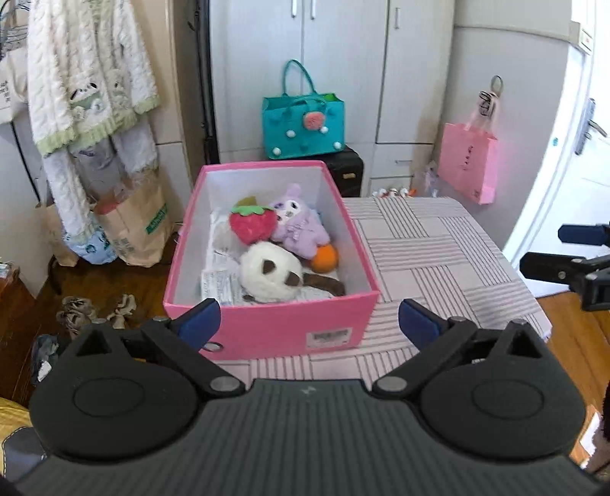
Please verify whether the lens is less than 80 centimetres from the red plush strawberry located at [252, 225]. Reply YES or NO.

YES

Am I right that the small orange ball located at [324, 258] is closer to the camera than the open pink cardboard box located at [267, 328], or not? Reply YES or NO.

NO

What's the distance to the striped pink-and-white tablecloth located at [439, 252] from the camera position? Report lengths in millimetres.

470 millimetres

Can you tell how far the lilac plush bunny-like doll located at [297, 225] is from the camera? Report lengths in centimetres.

39.0 centimetres

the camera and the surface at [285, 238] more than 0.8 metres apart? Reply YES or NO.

NO

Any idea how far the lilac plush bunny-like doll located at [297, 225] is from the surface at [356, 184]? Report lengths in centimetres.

75.9 centimetres

